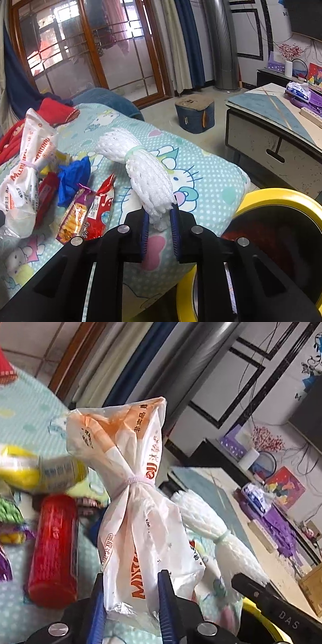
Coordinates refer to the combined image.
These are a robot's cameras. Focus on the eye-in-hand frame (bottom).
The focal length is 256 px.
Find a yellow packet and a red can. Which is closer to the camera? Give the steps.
Yellow packet: pixel (14, 467), depth ~ 20.3 cm
Red can: pixel (53, 561), depth ~ 16.2 cm
Comparison: 16.2 < 20.3
Closer: red can
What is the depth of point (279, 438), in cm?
191.5
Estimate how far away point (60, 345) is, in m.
1.624
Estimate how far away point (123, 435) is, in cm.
14.3
